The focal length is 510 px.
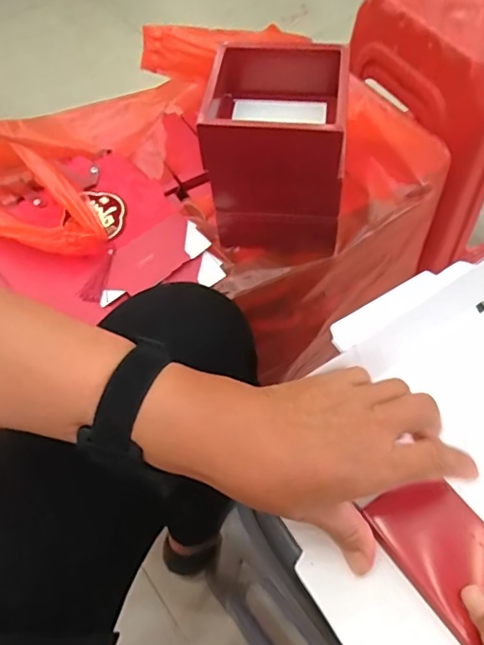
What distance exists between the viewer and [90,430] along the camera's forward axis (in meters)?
0.27

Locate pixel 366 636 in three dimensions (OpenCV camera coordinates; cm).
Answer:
(7.6, 19.1, 30.3)

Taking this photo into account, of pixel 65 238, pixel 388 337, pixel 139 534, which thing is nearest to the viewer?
pixel 388 337

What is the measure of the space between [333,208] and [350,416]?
27.4 centimetres

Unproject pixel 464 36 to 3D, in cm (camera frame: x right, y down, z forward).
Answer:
(27.4, -35.2, 63.0)

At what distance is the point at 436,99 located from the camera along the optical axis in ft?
2.21

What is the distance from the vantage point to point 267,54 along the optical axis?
0.52 metres

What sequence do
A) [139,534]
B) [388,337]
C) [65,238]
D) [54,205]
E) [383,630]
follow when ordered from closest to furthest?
[383,630]
[388,337]
[139,534]
[65,238]
[54,205]

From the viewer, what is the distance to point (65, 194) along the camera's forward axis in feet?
1.76

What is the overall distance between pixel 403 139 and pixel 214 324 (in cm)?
33.5

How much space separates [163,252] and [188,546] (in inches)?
15.82

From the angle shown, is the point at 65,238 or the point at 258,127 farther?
the point at 65,238

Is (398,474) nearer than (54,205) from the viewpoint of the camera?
Yes

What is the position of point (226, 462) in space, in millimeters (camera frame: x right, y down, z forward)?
(-8, 73, 264)

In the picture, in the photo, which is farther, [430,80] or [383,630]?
[430,80]

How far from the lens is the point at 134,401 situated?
27.0cm

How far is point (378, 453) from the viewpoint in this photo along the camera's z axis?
0.29m

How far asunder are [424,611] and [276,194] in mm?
367

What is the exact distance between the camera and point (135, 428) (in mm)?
262

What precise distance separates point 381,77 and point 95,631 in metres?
0.78

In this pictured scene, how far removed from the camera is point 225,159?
0.47 m

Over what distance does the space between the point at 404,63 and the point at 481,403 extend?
0.54 meters

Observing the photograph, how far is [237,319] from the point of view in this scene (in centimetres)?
47.5
